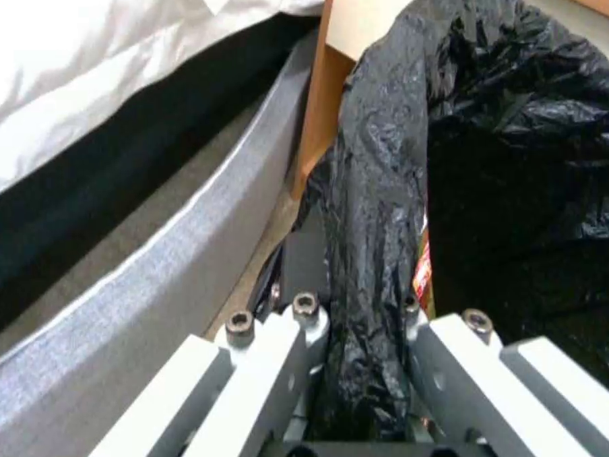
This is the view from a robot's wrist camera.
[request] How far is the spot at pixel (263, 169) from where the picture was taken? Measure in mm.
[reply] 520
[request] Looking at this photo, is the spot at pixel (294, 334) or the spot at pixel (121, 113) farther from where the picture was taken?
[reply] spot at pixel (121, 113)
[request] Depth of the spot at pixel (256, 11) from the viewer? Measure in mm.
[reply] 366
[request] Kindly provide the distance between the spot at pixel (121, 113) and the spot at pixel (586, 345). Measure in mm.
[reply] 423
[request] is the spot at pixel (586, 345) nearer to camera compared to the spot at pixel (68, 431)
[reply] Yes
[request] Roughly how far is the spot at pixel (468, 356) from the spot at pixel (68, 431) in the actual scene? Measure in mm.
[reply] 424
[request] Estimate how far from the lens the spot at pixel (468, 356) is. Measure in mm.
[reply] 76
